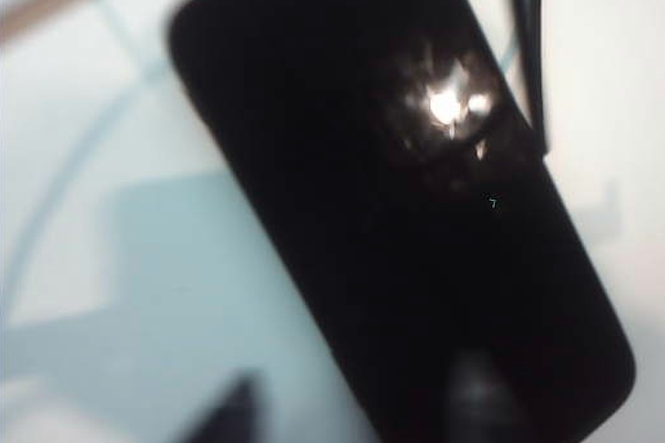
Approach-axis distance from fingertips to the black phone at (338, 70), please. The remaining forward travel before the fingers are even with the black phone at (338, 70) is 79 mm.
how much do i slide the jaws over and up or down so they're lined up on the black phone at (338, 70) To center the black phone at (338, 70) on the tool axis, the gripper moves 13 mm left and 24 mm up.
